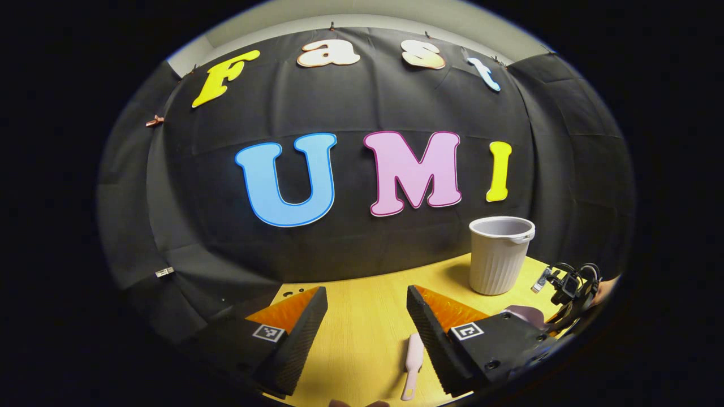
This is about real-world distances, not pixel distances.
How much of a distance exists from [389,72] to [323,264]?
727 millimetres

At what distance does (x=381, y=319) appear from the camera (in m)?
0.361

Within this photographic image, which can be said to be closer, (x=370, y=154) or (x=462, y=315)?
(x=462, y=315)

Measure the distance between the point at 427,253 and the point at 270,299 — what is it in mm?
585

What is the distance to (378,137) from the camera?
0.465m

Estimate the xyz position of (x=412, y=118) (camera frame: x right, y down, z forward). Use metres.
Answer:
(0.149, -0.295, 0.459)

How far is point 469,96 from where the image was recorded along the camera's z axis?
450mm

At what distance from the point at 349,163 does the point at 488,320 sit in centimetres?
47.4

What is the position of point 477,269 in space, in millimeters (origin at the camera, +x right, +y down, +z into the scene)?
(328, 200, 405)

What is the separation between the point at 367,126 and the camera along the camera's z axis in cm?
45.1

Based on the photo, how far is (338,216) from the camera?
511mm

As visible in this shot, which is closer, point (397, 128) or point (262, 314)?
point (262, 314)

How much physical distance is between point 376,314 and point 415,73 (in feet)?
2.658

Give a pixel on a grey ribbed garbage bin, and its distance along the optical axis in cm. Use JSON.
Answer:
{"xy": [499, 254], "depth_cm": 34.4}

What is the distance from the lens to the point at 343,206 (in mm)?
504

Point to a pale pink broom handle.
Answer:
(412, 366)

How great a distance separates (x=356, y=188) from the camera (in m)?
0.496

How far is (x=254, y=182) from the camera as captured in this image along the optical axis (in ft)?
1.458
